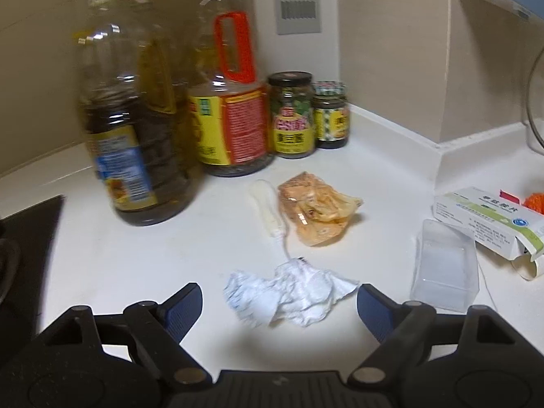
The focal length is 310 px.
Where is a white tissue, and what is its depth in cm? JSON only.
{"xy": [300, 295], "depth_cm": 21.9}
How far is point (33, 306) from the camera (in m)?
0.24
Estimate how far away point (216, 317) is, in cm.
23.9
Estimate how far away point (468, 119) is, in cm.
35.0
